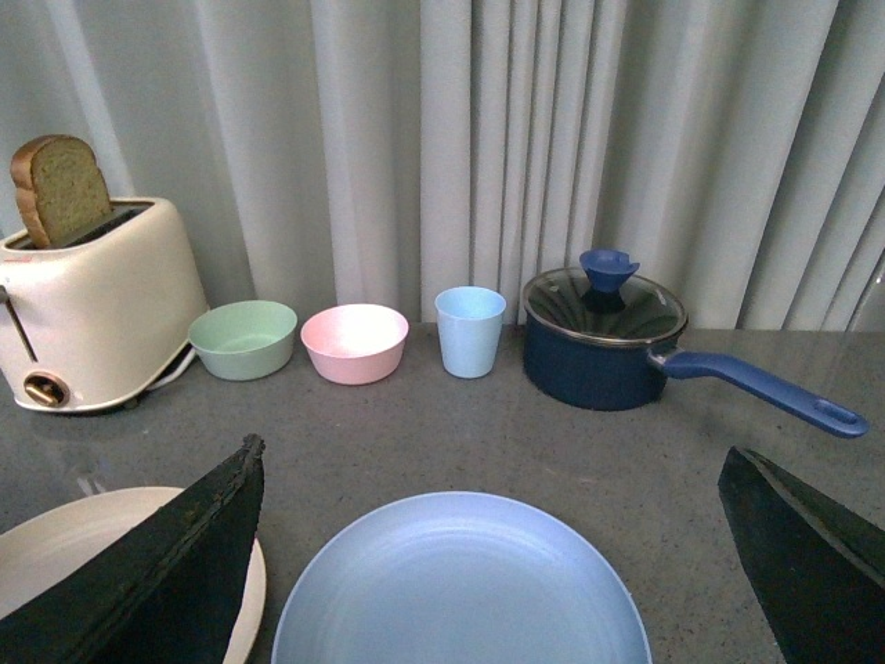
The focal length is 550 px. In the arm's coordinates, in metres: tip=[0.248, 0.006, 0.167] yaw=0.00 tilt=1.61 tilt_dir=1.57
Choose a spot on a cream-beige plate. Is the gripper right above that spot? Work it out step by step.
Cream-beige plate: at (82, 545)
Going straight down, the gripper lands: below the image
Offset right in the image: about -0.280 m
Offset up in the image: about 0.202 m
Image right, in the arm's axes = (cos(yaw), sin(yaw)) = (cos(0.00), sin(0.00)) = (1.000, 0.000)
Image up, in the arm's axes = (-sin(yaw), cos(yaw)) = (0.000, 1.000)
Move = offset right * image right + offset up * image up = -0.280 * (1.000, 0.000) + 0.202 * (0.000, 1.000) = (-0.280, 0.202) m
New position = tip + move = (0.248, 0.006) + (-0.280, 0.202) = (-0.032, 0.208) m
Distance to move = sqrt((-0.280)^2 + 0.202^2) = 0.345 m
Lined up (within 0.02 m)? 0.345 >= 0.02, so no
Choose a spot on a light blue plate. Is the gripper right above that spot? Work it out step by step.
Light blue plate: at (462, 583)
Going straight down, the gripper lands: below the image
Offset right in the image: about -0.003 m
Offset up in the image: about 0.182 m
Image right, in the arm's axes = (cos(yaw), sin(yaw)) = (cos(0.00), sin(0.00)) = (1.000, 0.000)
Image up, in the arm's axes = (-sin(yaw), cos(yaw)) = (0.000, 1.000)
Move = offset right * image right + offset up * image up = -0.003 * (1.000, 0.000) + 0.182 * (0.000, 1.000) = (-0.003, 0.182) m
New position = tip + move = (0.248, 0.006) + (-0.003, 0.182) = (0.245, 0.188) m
Distance to move = sqrt((-0.003)^2 + 0.182^2) = 0.182 m
Lined up (within 0.02 m)? 0.182 >= 0.02, so no
